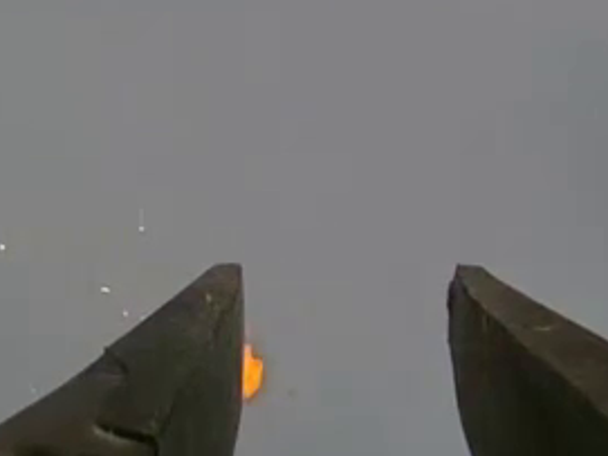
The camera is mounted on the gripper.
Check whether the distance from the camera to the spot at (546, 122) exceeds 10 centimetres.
yes
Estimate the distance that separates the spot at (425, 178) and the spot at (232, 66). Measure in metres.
0.079 metres
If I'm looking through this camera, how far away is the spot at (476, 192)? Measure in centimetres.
25.1 centimetres
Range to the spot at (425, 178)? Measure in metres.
0.251 metres
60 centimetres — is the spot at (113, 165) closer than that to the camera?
yes
